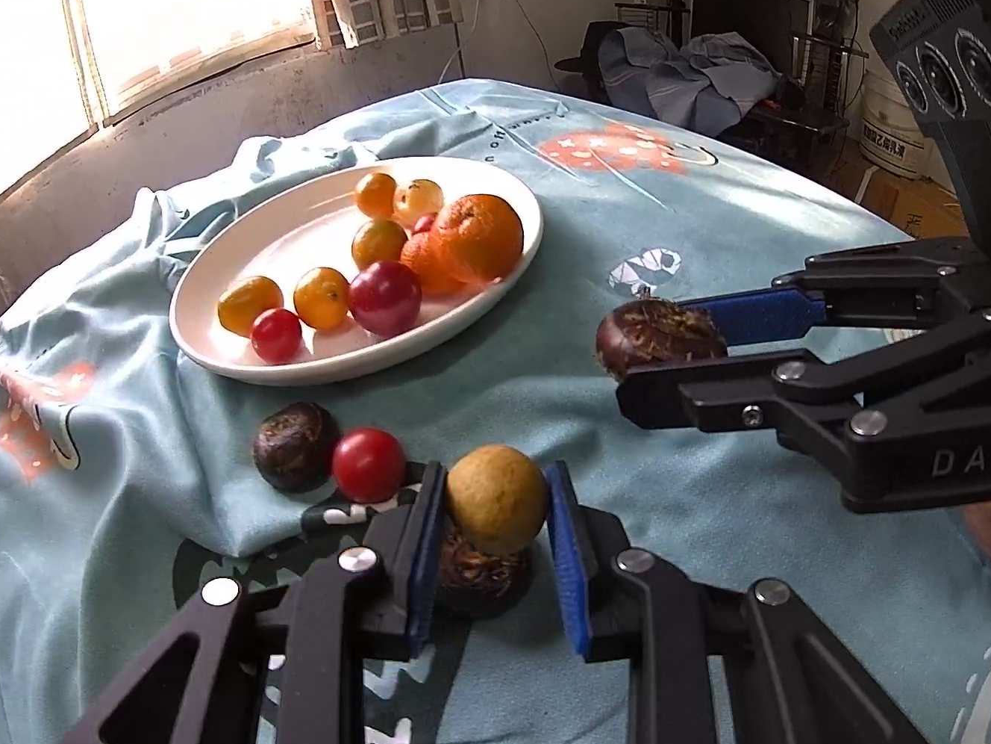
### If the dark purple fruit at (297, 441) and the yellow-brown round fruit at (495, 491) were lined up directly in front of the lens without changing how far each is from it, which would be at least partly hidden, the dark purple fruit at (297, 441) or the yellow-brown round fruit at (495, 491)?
the dark purple fruit

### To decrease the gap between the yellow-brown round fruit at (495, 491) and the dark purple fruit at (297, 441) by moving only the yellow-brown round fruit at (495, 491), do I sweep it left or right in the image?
left

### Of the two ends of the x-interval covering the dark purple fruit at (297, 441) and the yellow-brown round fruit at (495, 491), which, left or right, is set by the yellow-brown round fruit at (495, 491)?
right

